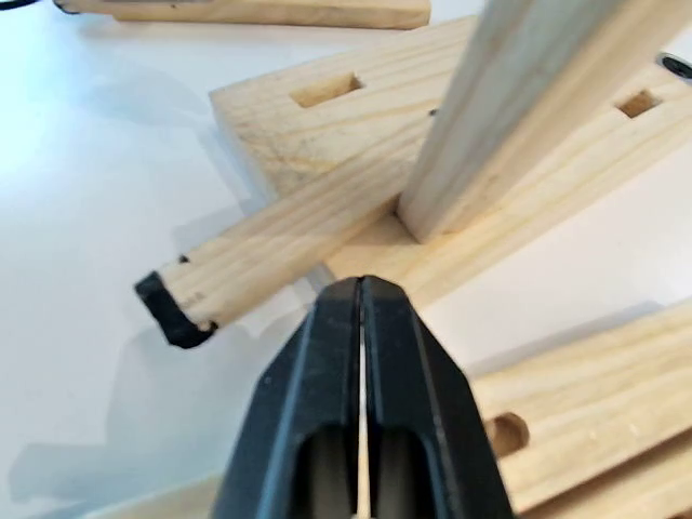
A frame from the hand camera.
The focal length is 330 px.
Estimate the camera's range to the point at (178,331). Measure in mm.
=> 89 millimeters.
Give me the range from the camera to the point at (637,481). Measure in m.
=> 0.086 meters.
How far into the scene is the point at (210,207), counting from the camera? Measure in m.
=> 0.150 meters.
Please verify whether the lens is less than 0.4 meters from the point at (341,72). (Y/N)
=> Y.
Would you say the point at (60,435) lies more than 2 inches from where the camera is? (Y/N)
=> Y.
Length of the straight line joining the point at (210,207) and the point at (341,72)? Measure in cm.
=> 9.1 centimeters.
